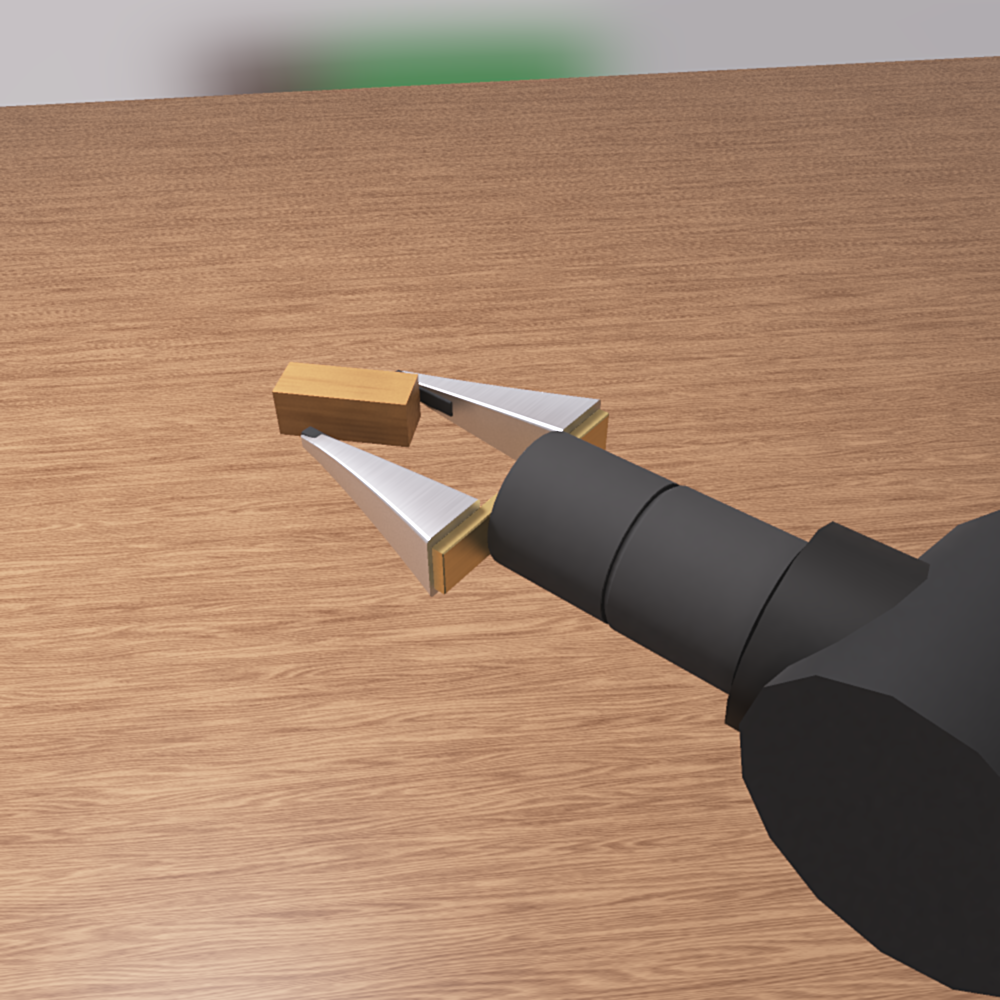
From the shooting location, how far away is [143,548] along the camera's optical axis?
1764 mm

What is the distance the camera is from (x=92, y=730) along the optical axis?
143.4 centimetres

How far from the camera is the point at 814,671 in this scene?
27.0 cm

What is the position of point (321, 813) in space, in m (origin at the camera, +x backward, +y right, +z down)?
(-1.311, -0.248, 0.435)

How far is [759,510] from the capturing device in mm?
1803

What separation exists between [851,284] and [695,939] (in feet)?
6.28

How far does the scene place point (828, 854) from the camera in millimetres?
296

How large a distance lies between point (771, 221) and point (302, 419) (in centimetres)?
275.4

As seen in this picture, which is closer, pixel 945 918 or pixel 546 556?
pixel 945 918

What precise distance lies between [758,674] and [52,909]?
121.9cm

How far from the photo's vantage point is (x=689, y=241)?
2790mm

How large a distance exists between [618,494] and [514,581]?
4.378 ft

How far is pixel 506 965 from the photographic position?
1140mm

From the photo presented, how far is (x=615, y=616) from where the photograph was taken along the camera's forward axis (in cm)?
34.0

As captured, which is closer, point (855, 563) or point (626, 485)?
point (855, 563)

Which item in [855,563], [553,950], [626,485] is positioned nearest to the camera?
[855,563]

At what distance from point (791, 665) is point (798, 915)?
1043mm

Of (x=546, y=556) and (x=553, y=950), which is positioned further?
(x=553, y=950)

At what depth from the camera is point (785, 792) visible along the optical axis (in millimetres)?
300

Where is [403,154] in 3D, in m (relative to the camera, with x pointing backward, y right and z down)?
(-3.465, -0.354, -1.269)

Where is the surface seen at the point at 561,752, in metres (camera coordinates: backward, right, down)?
(-1.380, 0.090, 0.369)

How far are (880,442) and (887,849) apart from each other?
183.8 cm

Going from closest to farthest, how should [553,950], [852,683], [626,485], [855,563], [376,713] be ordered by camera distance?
1. [852,683]
2. [855,563]
3. [626,485]
4. [553,950]
5. [376,713]
